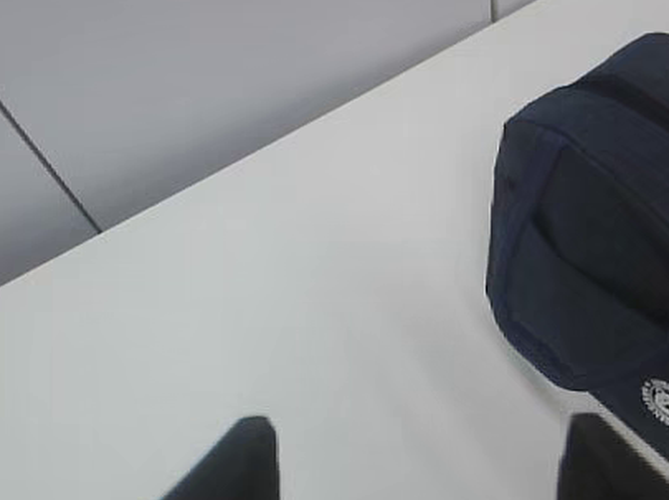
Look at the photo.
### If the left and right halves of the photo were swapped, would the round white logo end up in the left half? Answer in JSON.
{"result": "yes"}

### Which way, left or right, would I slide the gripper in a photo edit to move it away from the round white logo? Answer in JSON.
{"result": "left"}

